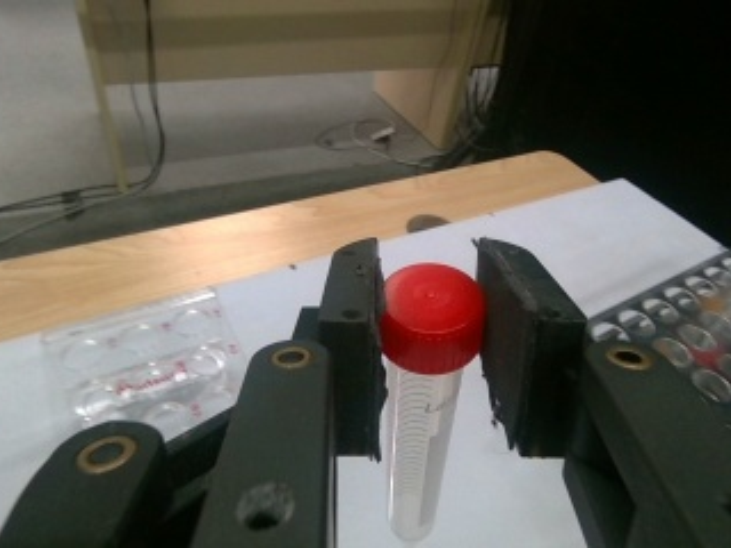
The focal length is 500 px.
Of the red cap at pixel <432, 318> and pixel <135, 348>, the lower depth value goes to the red cap at pixel <432, 318>.
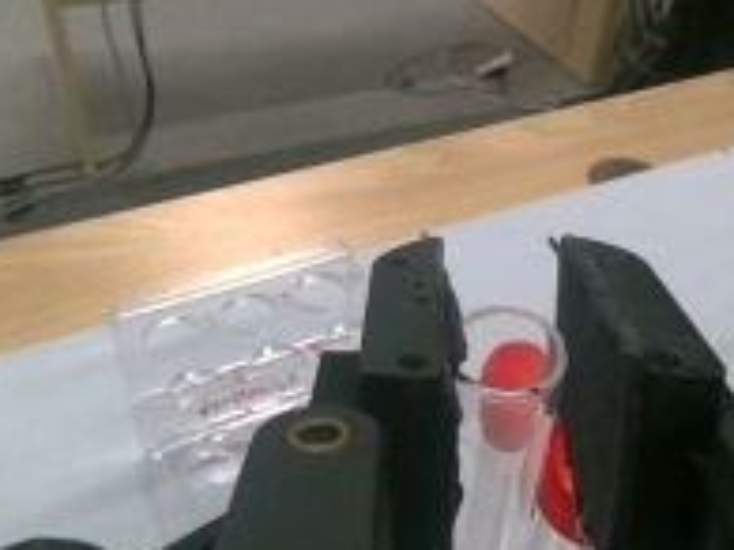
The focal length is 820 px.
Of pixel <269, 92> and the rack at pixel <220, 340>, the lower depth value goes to the rack at pixel <220, 340>.
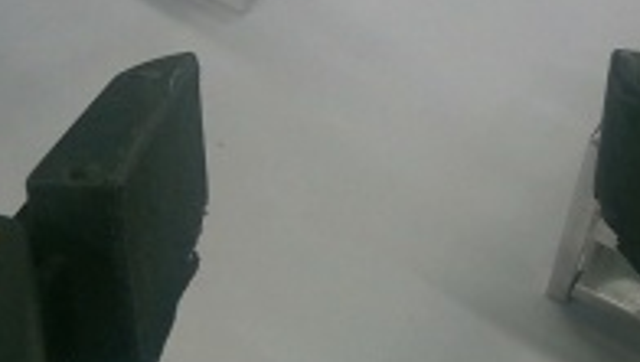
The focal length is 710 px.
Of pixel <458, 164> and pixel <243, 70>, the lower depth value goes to pixel <458, 164>.
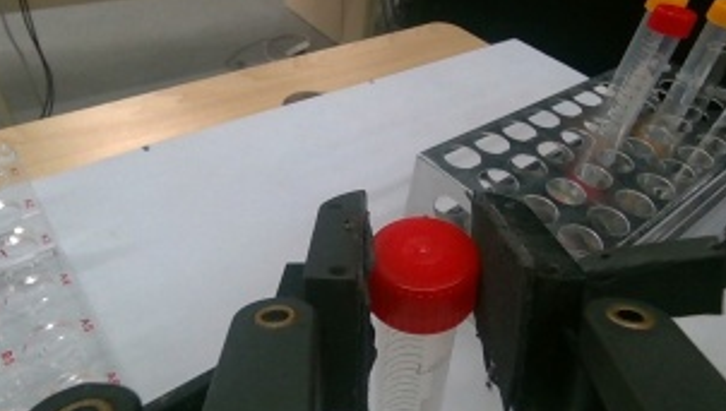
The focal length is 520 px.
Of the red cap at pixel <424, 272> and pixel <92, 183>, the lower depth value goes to the red cap at pixel <424, 272>.
